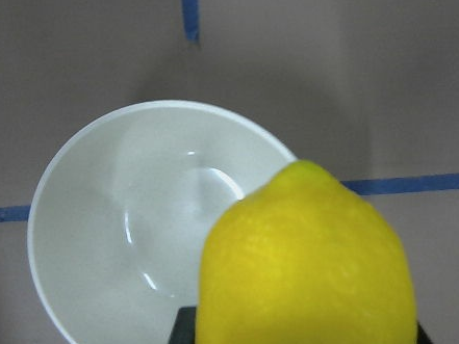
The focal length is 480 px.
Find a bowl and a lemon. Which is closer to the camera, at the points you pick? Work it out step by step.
Bowl: pixel (132, 194), depth: about 29.5 cm
Lemon: pixel (306, 312), depth: about 12.1 cm
Compare the depths: 12.1 < 29.5
Closer to the camera: lemon
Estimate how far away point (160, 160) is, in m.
0.292
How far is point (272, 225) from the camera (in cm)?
13.3
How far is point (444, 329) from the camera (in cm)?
30.5
